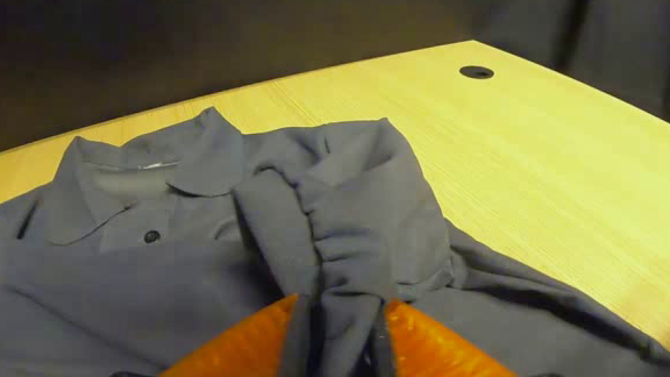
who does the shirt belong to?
I can't tell who owns the shirt from a photo.
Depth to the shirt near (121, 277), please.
23.3 centimeters
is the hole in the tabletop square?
No, the hole in the tabletop is round.
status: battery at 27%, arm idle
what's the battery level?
27%
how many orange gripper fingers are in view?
There are two orange fingers.
